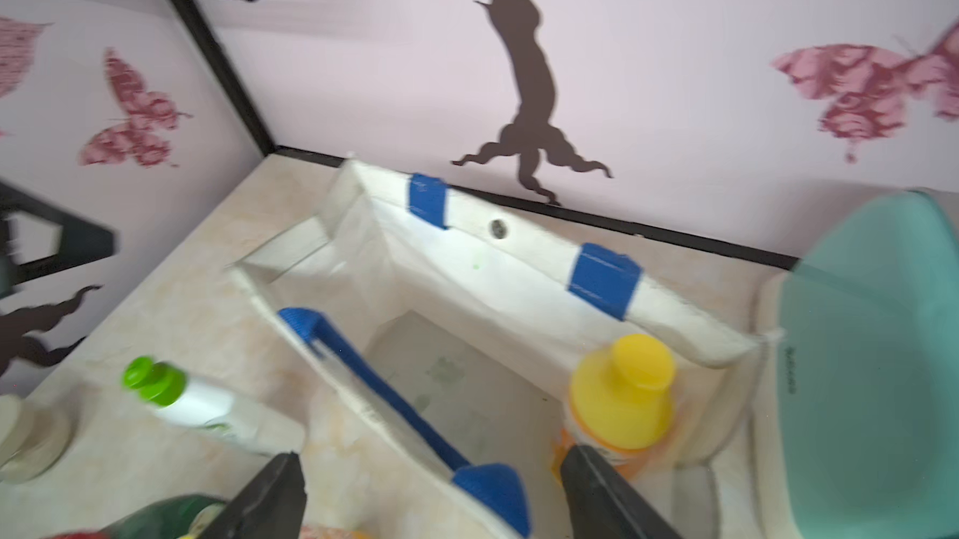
Sweeping a sheet leftward across the whole view, which ends up covered last: the white bottle at (187, 401) or the mint-green toaster at (858, 419)?
the white bottle
By the rule that equal-sized things look smaller with distance, which of two equal-sized objects at these positions would seem smallest, the smooth yellow cap at (621, 404) or the white bottle at (187, 401)?
the white bottle
If a wiper moved rightward across the whole photo, which would it pass later, the mint-green toaster at (858, 419) or the smooth yellow cap at (621, 404)?
the mint-green toaster
Pushing the white bottle at (187, 401) in a straight line until it touches the smooth yellow cap at (621, 404): which way does the white bottle at (187, 401) travel in the camera's view, left or right?
right
